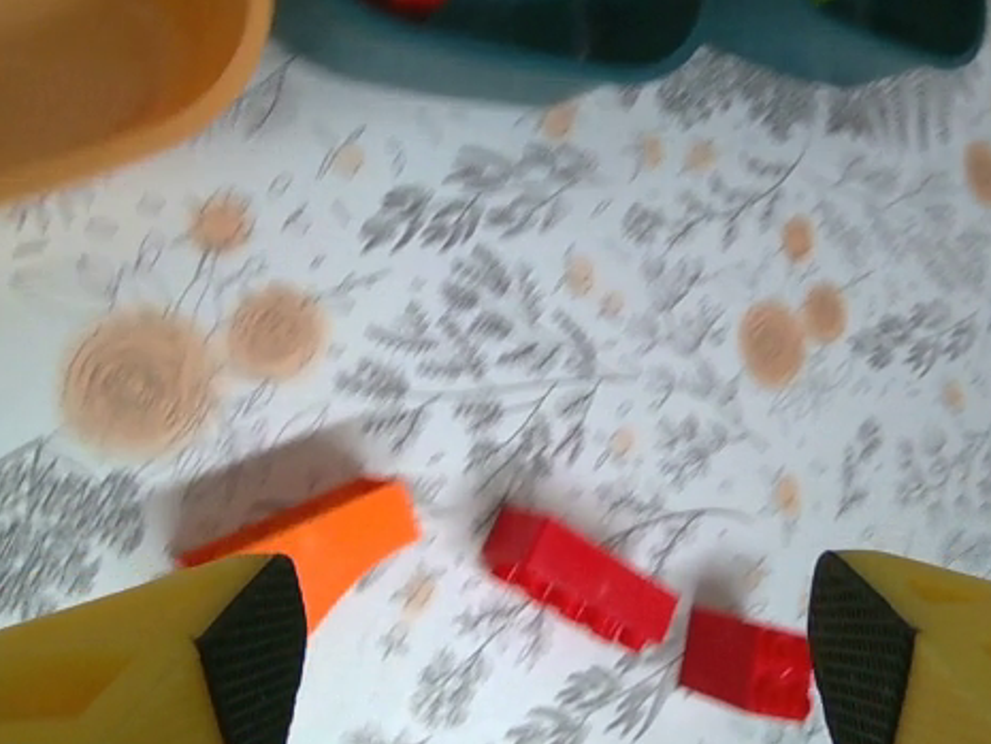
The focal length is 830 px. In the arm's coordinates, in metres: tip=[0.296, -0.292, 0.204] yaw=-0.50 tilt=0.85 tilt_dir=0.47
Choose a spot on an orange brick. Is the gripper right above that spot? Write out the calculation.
Orange brick: pixel (310, 542)
Where the gripper would land: (219, 518)
Error right in the picture ≈ 0.019 m
Error up in the picture ≈ -0.006 m
Picture right, in the arm's axes = (cos(yaw), sin(yaw)) = (cos(-0.50), sin(-0.50)) = (0.878, -0.479)
Picture up, in the arm's axes = (-sin(yaw), cos(yaw)) = (0.479, 0.878)
Move = error right × picture right + error up × picture up = 0.019 × (0.878, -0.479) + (-0.006) × (0.479, 0.878) = (0.014, -0.014) m
Target = tip + move = (0.296, -0.292) + (0.014, -0.014) = (0.310, -0.306) m
Length of the move = √(0.014² + (-0.014)²) = 0.01980 m
Lined up (within 0.02 m)? 0.01980 < 0.02, so yes
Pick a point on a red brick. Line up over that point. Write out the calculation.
Red brick: pixel (580, 578)
Where the gripper would land: (219, 518)
Error right in the picture ≈ 0.109 m
Error up in the picture ≈ -0.022 m
Picture right, in the arm's axes = (cos(yaw), sin(yaw)) = (cos(-0.50), sin(-0.50)) = (0.878, -0.479)
Picture up, in the arm's axes = (-sin(yaw), cos(yaw)) = (0.479, 0.878)
Move = error right × picture right + error up × picture up = 0.109 × (0.878, -0.479) + (-0.022) × (0.479, 0.878) = (0.085, -0.072) m
Target = tip + move = (0.296, -0.292) + (0.085, -0.072) = (0.381, -0.364) m
Length of the move = √(0.085² + (-0.072)²) = 0.111 m
Lined up before moving (within 0.02 m)? 0.111 ≥ 0.02, so no
